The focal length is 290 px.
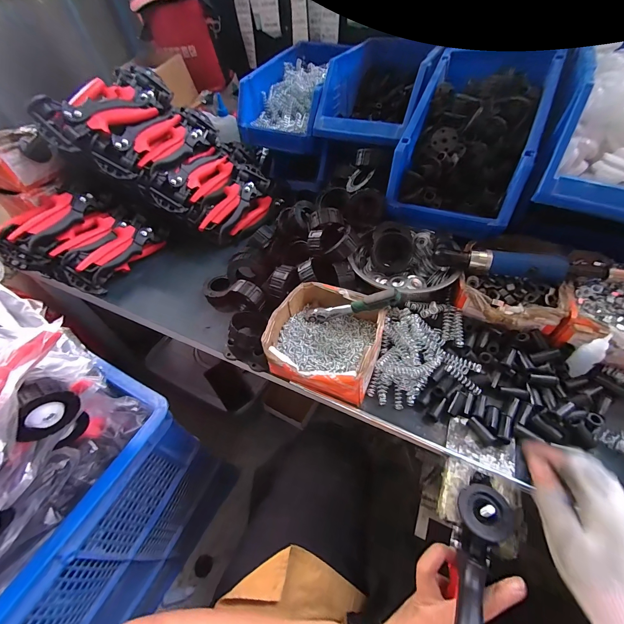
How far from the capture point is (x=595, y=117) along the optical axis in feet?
1.338

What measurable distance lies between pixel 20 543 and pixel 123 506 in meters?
0.126

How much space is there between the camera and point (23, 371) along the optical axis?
32.1cm

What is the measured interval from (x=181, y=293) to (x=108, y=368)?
206 millimetres

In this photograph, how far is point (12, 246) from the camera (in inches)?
21.67

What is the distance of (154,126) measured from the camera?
0.603 m

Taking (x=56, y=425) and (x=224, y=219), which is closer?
(x=56, y=425)

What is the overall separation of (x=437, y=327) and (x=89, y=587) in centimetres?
70.7

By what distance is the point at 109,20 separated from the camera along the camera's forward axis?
3.848 feet

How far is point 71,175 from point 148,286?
0.286 metres

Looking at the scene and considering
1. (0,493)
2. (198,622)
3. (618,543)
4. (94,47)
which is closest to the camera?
(618,543)

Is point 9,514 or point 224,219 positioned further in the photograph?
point 224,219

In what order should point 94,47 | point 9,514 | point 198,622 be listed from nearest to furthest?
point 198,622, point 9,514, point 94,47

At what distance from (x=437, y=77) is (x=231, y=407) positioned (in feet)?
2.891

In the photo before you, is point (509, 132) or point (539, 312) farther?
point (509, 132)

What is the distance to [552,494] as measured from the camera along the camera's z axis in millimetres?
255

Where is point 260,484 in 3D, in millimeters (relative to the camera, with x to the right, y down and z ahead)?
(-88, 297, 504)

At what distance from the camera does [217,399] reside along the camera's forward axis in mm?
830

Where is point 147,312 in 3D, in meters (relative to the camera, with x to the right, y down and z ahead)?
(-0.322, 0.000, 0.569)

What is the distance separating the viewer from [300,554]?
1.261 feet

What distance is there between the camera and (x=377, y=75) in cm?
71.3

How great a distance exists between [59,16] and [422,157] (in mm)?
1448

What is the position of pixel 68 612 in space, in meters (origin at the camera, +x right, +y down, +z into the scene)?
(-0.381, 0.470, 0.460)
